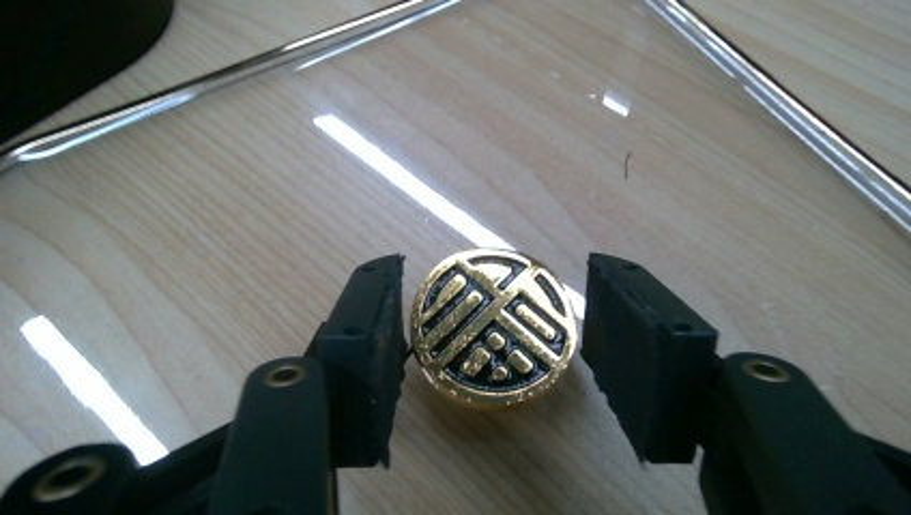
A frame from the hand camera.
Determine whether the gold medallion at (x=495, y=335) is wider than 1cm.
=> Yes.
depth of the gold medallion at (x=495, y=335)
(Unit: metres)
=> I'd say 0.089m.
